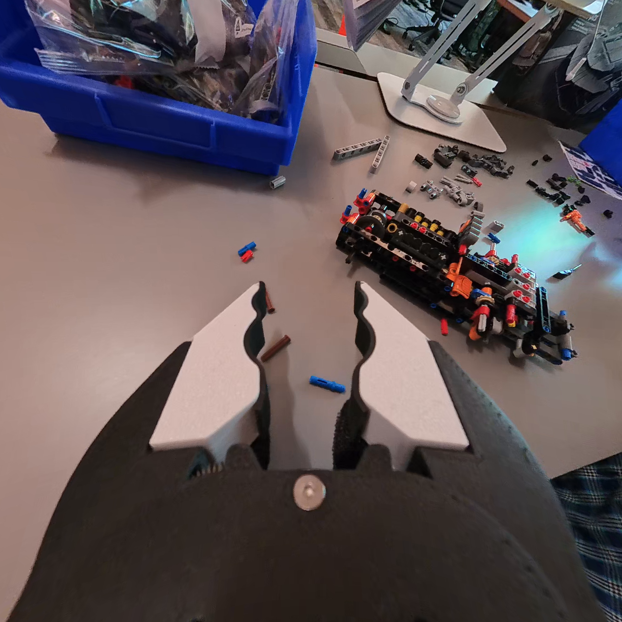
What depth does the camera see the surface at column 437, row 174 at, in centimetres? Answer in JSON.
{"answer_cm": 35.2}
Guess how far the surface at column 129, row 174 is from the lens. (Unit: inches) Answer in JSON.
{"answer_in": 8.6}
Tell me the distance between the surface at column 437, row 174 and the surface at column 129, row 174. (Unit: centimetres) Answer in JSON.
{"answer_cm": 35.5}
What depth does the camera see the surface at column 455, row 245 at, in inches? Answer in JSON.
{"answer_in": 8.7}
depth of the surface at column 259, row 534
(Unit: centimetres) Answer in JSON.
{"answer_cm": 4.4}
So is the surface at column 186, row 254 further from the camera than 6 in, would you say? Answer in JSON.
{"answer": true}
